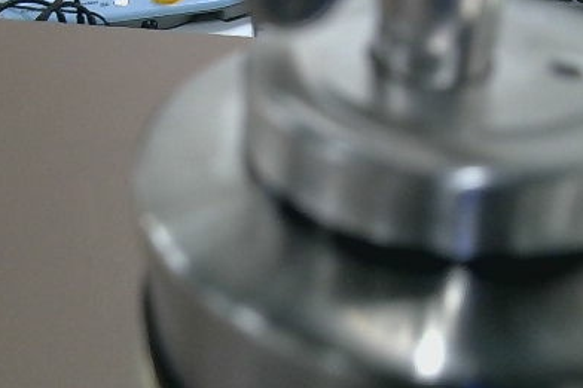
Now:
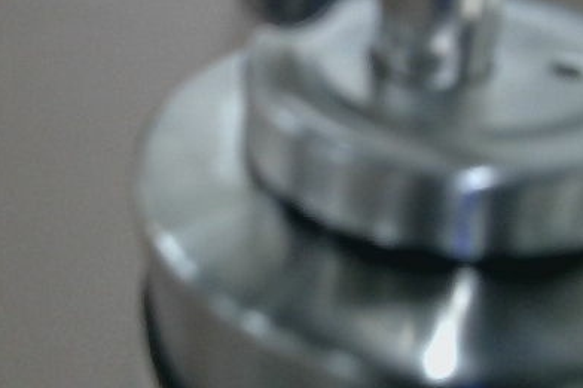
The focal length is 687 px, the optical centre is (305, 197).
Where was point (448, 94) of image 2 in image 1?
moved
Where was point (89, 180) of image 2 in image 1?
hidden
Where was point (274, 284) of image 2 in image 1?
moved
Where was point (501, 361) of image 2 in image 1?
moved
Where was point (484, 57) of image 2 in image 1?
moved
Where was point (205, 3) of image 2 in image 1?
hidden
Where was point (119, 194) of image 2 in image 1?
hidden
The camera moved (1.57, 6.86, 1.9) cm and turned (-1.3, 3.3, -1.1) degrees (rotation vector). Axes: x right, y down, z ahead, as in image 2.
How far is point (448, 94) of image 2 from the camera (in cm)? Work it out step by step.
In image 1: it moved, so can't triangulate
Depth by eye ≈ 16.3 cm
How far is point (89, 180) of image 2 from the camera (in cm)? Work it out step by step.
In image 1: hidden, so can't triangulate
Depth by eye ≈ 29.6 cm
